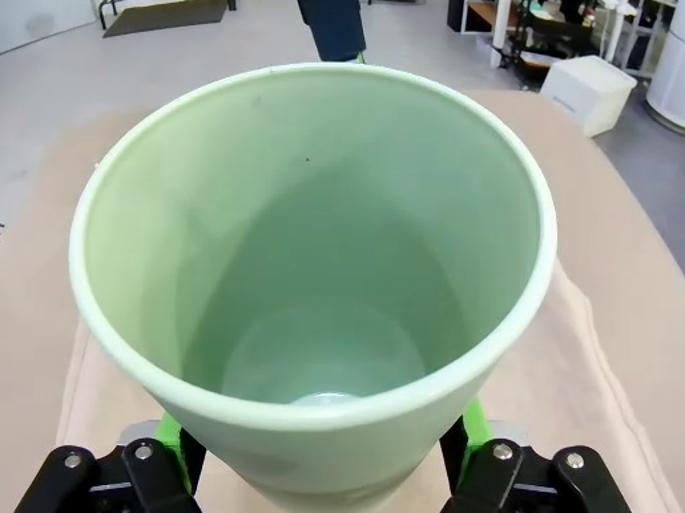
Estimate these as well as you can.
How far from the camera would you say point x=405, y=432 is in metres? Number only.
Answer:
0.068
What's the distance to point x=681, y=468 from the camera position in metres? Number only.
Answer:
0.226
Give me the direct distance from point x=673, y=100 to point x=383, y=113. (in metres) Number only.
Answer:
2.820
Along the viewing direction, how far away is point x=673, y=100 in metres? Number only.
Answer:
2.111
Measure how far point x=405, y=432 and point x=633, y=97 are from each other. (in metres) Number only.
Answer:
3.051
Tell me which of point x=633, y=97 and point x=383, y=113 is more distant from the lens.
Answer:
point x=633, y=97
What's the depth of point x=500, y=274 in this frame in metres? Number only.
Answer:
0.099
